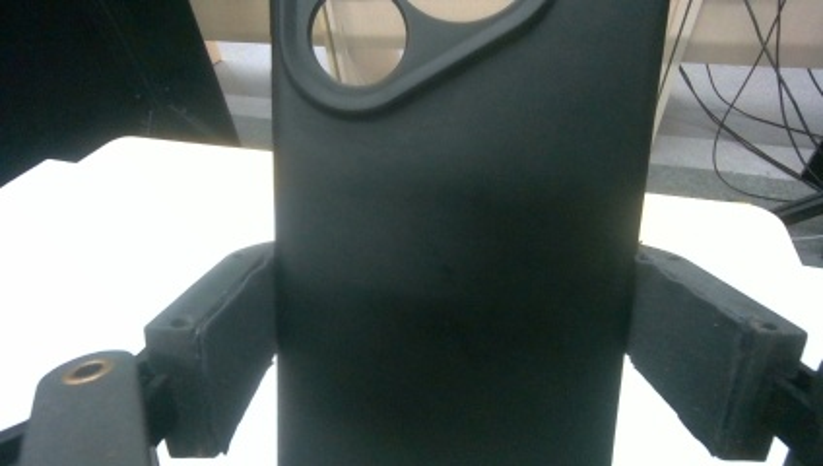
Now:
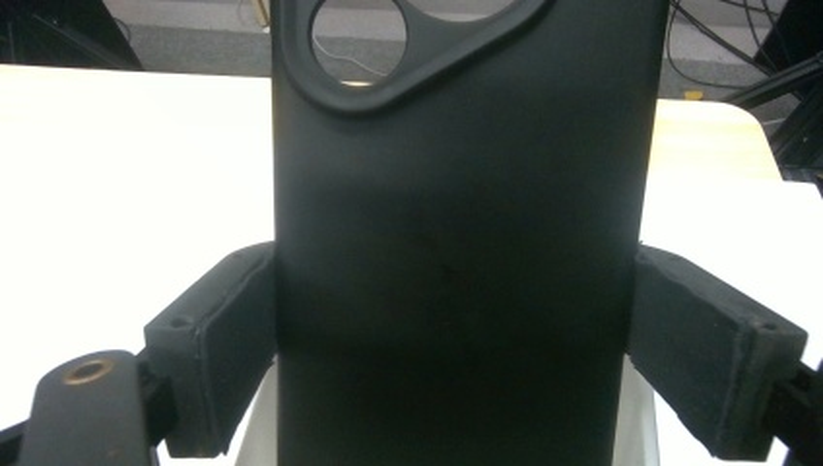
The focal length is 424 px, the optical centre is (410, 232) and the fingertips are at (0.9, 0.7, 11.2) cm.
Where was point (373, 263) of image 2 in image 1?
[521, 249]
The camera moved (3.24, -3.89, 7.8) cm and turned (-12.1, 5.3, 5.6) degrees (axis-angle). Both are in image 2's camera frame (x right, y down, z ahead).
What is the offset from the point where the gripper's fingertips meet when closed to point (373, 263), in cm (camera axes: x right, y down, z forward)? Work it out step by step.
In image 1: (521, 249)
Lens distortion: small
With the camera's turn undone = (521, 249) rotated by (12.1, -5.3, -5.6) degrees = (478, 150)
Parallax in y = 150 - 263 = -113 px
Pixels from centre = 150 - 232 = -82 px
Depth = (focal length · move down - pixels from centre · move ahead) / parallax = (424 · (-3.89) - (-82) · 7.8) / (-113) = (-1649.36 - (-639.6)) / (-113) = -1009.76 / (-113) = 8.9 cm
Right of the camera = (x - centre x) · depth / focal length = (373 - 410) · 8.9 / 424 = -0.8 cm
Down from the camera = (y - centre y) · depth / focal length = (263 - 232) · 8.9 / 424 = 0.7 cm
Offset = (right, down, depth) - fingertips = (-0.8, 0.7, 8.9) - (0.9, 0.7, 11.2) = (-1.7, 0.0, -2.3) cm
Would closing now pinch that exact spot? yes
